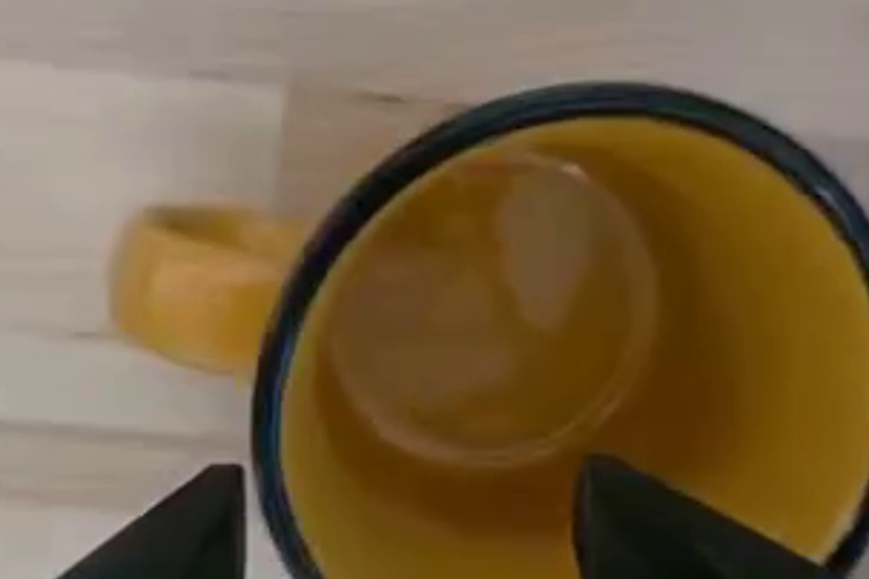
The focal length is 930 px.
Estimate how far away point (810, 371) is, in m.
0.167
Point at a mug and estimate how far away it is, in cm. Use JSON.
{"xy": [597, 282], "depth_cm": 23.4}
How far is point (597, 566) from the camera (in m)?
0.099
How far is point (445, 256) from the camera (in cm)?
23.3
